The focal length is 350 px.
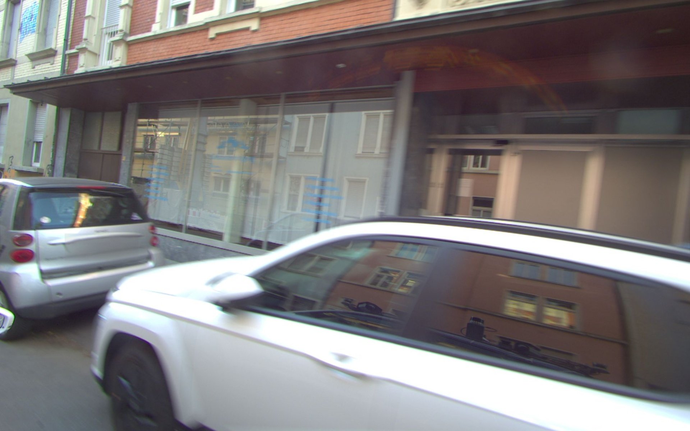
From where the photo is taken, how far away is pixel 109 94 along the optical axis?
7994 millimetres

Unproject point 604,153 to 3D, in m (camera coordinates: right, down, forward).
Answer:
(3.80, -1.01, 5.22)

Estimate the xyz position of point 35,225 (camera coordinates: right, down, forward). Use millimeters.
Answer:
(-3028, 3, 3455)

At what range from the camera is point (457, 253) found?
1.34 meters

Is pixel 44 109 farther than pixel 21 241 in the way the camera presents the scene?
Yes

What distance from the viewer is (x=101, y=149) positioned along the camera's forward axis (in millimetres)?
9828

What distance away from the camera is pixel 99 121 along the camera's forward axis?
9.99 metres

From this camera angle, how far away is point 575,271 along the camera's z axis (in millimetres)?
1170

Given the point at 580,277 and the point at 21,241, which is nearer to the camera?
the point at 580,277

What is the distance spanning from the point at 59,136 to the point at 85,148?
0.79 metres

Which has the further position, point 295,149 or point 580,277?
point 295,149

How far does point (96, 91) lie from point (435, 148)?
24.4 feet

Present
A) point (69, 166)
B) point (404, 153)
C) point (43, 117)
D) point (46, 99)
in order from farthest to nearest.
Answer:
point (43, 117)
point (69, 166)
point (46, 99)
point (404, 153)

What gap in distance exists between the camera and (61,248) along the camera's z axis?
11.7 feet

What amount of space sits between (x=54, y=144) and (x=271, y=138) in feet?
25.4

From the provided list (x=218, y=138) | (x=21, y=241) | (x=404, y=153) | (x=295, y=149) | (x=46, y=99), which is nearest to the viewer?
(x=21, y=241)

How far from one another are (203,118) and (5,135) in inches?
374

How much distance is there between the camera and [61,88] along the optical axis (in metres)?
7.99

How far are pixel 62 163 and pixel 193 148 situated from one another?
561cm

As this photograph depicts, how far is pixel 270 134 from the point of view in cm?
710

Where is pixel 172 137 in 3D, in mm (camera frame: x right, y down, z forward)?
(-4190, -2025, 8537)

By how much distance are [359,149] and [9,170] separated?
505 inches

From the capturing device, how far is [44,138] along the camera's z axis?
10.7m
